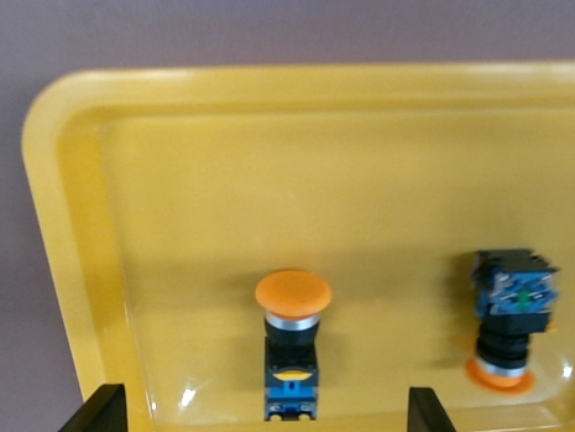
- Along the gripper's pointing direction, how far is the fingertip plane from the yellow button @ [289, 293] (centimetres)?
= 8.5
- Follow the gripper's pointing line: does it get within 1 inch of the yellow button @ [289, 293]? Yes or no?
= Yes
